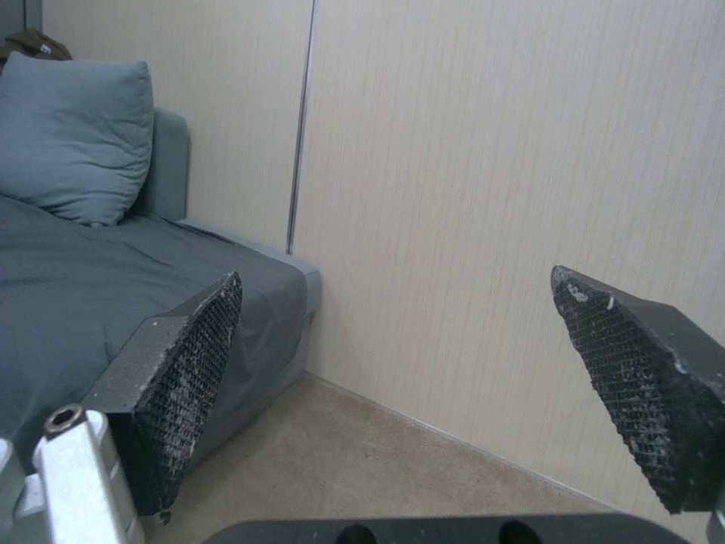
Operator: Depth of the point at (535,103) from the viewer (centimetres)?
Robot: Depth: 90 centimetres.
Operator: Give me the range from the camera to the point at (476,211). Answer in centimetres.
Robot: The depth is 98 centimetres.
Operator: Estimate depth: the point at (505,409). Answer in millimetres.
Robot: It's roughly 1020 millimetres from the lens.
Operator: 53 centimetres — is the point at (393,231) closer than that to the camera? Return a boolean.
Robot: false
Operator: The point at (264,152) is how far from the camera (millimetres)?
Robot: I'd say 1193 millimetres.
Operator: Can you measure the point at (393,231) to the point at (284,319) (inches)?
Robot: My estimate is 14 inches.
